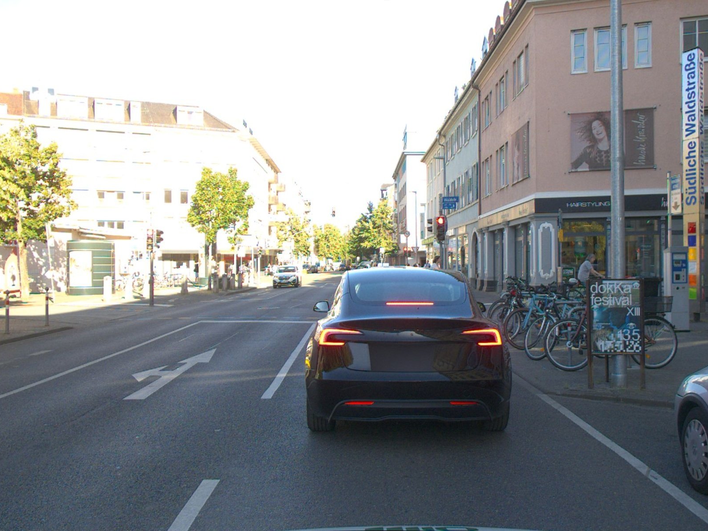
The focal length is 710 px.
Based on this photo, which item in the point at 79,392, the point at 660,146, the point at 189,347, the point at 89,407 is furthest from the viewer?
the point at 660,146

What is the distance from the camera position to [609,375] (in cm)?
909

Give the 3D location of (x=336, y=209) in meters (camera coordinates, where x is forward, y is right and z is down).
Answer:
(64.95, -1.60, -4.83)

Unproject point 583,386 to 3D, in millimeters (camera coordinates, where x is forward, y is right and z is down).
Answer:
(8531, 2770, 1395)

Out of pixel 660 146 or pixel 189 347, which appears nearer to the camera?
pixel 189 347

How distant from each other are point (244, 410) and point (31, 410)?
2.31 meters

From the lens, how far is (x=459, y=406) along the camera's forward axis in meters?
5.72

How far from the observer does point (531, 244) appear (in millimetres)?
27632

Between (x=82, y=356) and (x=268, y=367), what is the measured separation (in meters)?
4.12

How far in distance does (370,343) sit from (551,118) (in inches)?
914

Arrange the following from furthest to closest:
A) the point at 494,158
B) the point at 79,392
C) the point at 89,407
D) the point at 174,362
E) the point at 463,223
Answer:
the point at 463,223
the point at 494,158
the point at 174,362
the point at 79,392
the point at 89,407

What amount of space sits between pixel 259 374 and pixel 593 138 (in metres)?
20.3

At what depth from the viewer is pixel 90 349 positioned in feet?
45.7

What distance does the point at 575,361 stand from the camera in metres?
10.5

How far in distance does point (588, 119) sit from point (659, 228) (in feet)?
15.3

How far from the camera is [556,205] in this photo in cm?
2685

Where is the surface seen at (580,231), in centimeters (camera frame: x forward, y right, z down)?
(3213, 1031, -150)

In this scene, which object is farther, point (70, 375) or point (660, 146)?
point (660, 146)

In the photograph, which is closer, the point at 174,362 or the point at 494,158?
the point at 174,362

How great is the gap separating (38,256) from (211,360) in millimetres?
33574

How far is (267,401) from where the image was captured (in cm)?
794

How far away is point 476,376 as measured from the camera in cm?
568

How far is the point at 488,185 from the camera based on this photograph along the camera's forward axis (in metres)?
37.9
